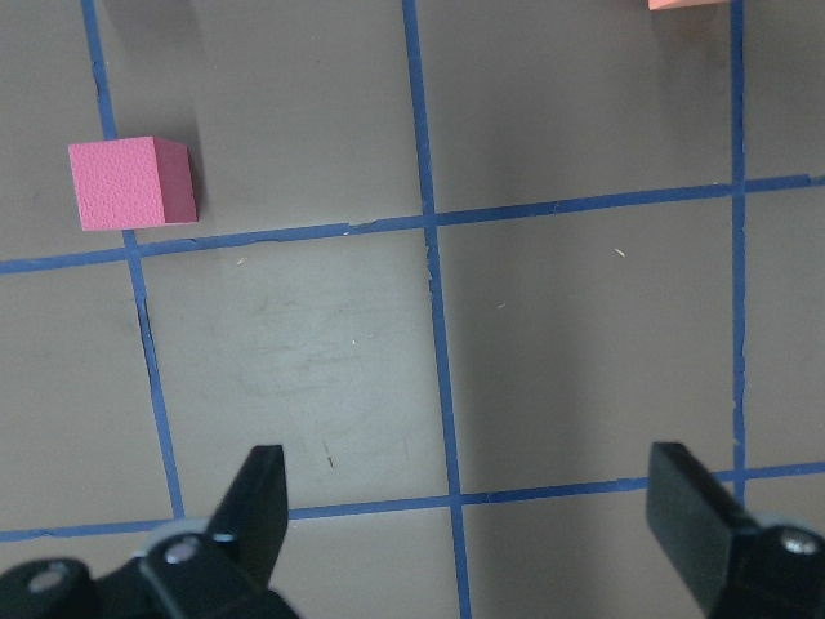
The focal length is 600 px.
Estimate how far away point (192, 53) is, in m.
0.454
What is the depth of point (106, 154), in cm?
40.9
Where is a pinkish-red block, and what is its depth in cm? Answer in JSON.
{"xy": [133, 181], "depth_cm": 41.2}
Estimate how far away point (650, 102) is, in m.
0.454
